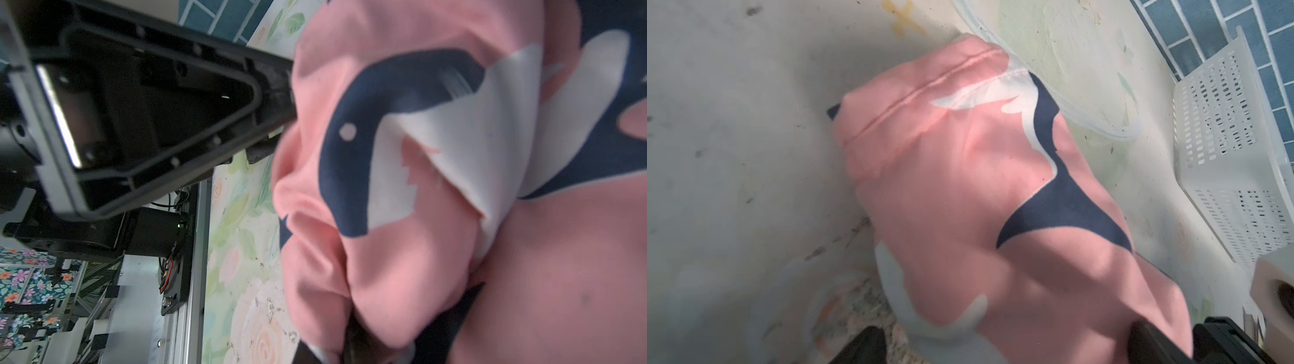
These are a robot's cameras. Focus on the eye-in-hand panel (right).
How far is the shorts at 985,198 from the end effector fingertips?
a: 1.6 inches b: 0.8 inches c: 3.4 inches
a: 1.6 inches
